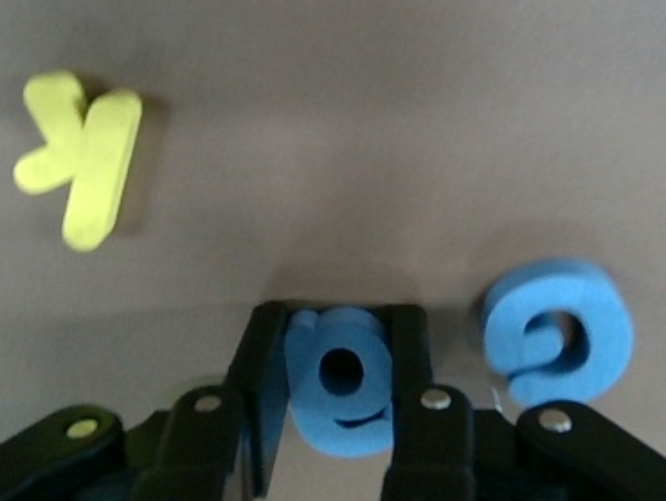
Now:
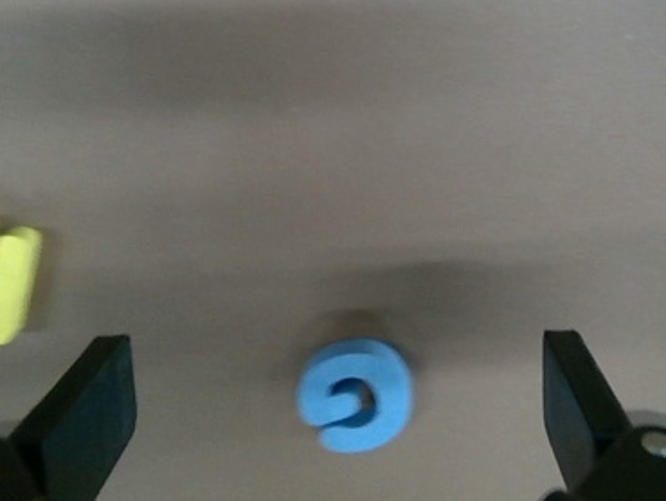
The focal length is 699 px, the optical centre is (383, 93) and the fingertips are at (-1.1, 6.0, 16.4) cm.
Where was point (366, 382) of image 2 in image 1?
[571, 317]
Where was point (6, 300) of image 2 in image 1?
[95, 189]
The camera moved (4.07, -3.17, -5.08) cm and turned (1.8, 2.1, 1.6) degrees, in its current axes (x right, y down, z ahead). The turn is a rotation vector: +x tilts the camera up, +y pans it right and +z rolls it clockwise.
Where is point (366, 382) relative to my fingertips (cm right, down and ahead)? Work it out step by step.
Match in image 1: (571, 317)
Lens distortion: small
Corrected for the turn = (571, 317) rotated by (-1.8, -2.1, -1.6) degrees = (552, 334)
Shift in x = 552 - 366 = 186 px
Pixels from centre = 552 - 383 = 169 px
Depth = (focal length * move right - pixels from centre * move ahead) / shift = (699 * 4.07 - 169 * (-5.08)) / 186 = (2844.93 - (-858.52)) / 186 = 3703.45 / 186 = 19.9 cm
Right of the camera = (x - centre x) * depth / focal length = (366 - 383) * 19.9 / 699 = -0.5 cm
Down from the camera = (y - centre y) * depth / focal length = (382 - 93) * 19.9 / 699 = 8.2 cm
Offset = (right, down, depth) - fingertips = (-0.5, 8.2, 19.9) - (-1.1, 6.0, 16.4) = (0.6, 2.2, 3.5) cm
Would closing now pinch that exact spot? no
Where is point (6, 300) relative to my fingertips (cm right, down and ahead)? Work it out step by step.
Match in image 1: (95, 189)
Lens distortion: small
Corrected for the turn = (95, 189) rotated by (-1.8, -2.1, -1.6) degrees = (66, 222)
Shift in y = 222 - 300 = -78 px
Pixels from centre = 222 - 93 = 129 px
Depth = (focal length * move down - pixels from centre * move ahead) / shift = (699 * (-3.17) - 129 * (-5.08)) / (-78) = (-2215.83 - (-655.32)) / (-78) = -1560.51 / (-78) = 20.0 cm
Right of the camera = (x - centre x) * depth / focal length = (6 - 383) * 20.0 / 699 = -10.8 cm
Down from the camera = (y - centre y) * depth / focal length = (300 - 93) * 20.0 / 699 = 5.9 cm
Offset = (right, down, depth) - fingertips = (-10.8, 5.9, 20.0) - (-1.1, 6.0, 16.4) = (-9.7, -0.1, 3.6) cm
Would closing now pinch that exact spot? no
